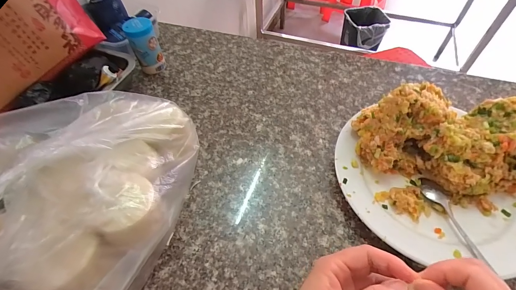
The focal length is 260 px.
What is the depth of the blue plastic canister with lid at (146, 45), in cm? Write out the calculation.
Edge pixels: (132, 17), (159, 72)
Physical size: about 11.3 cm
Apparent size = sqrt((159 - 132)^2 + (72 - 17)^2) = 61 px
Depth = focal length * physical size / apparent size = 260 * 11.3 / 61 = 48.2 cm
